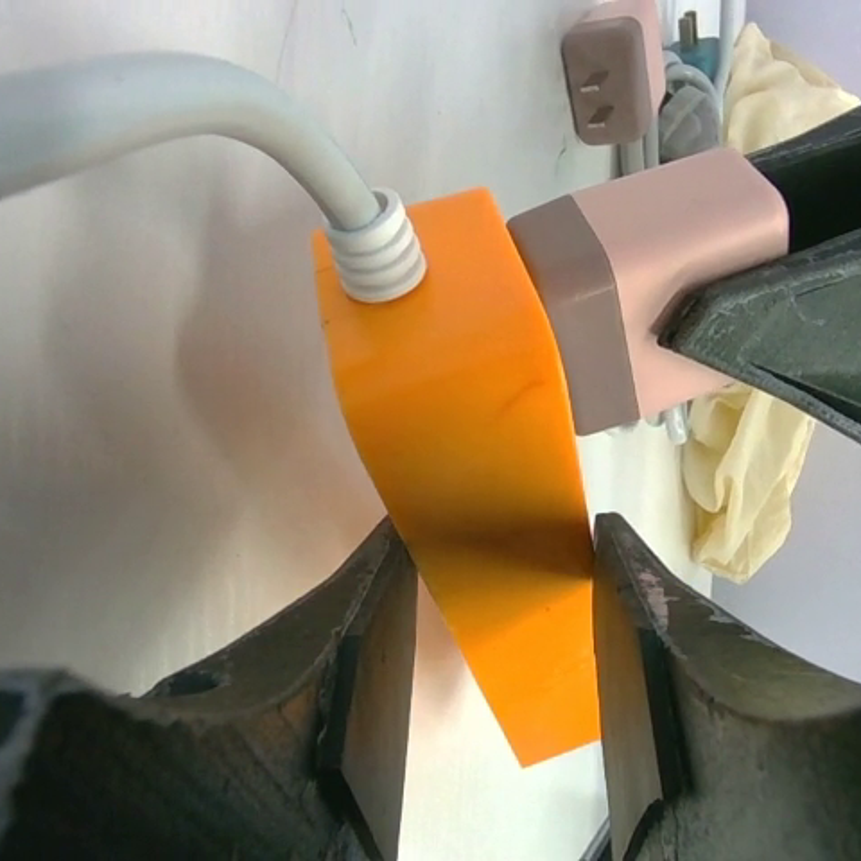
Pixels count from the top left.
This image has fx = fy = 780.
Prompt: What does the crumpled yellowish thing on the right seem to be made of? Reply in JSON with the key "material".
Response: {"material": "fabric"}

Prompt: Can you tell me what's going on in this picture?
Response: A dark gripper holds an orange block with a thick pale cord while another dark gripper presses a pink plug-like piece against its side, above a pale surface with more cords and a yellowish cloth.

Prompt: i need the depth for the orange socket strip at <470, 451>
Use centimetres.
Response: 11.2 centimetres

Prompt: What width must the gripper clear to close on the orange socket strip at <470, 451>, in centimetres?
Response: 3.0 centimetres

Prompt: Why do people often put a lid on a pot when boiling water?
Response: A lid traps heat, so the water boils faster and uses less energy.

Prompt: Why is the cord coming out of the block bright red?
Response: It isn't red; it's pale grey or white.

